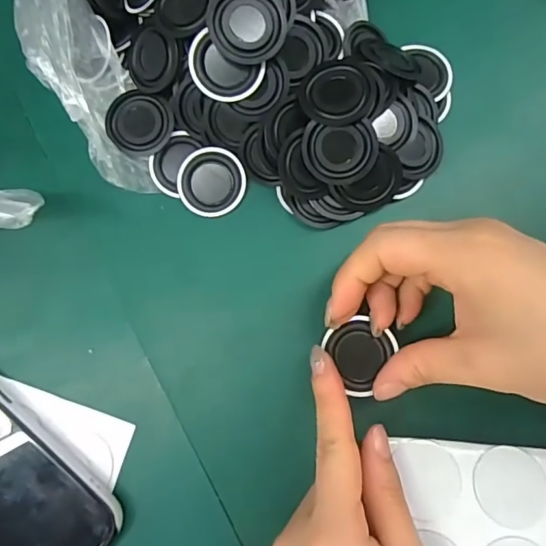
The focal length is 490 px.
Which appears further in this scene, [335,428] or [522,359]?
[335,428]

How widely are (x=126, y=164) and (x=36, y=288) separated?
0.288 feet

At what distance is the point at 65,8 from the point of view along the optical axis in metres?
0.253

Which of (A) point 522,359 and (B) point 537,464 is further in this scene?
(B) point 537,464

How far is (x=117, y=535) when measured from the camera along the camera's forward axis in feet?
0.866

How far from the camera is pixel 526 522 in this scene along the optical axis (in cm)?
24.4

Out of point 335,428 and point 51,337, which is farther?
point 51,337

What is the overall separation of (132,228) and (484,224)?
0.185 m

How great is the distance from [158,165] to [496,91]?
0.686ft

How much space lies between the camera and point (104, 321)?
0.909 ft

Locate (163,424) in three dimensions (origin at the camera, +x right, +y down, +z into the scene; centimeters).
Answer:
(-5.9, 8.1, 27.1)

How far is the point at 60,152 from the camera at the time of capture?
0.292 metres

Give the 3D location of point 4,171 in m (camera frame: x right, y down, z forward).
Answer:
(-0.160, -0.061, 0.285)

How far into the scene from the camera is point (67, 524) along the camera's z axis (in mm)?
255

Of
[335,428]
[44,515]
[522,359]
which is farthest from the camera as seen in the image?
[44,515]

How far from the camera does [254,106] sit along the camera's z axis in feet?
0.842

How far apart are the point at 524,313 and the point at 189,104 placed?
19.6 centimetres

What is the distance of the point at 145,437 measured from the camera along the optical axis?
10.66 inches

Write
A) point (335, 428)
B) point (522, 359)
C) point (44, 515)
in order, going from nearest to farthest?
point (522, 359) → point (335, 428) → point (44, 515)

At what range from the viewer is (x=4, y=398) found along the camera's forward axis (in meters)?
0.265

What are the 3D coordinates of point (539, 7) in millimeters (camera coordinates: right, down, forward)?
(160, -159, 286)

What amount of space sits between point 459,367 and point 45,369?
0.710 ft
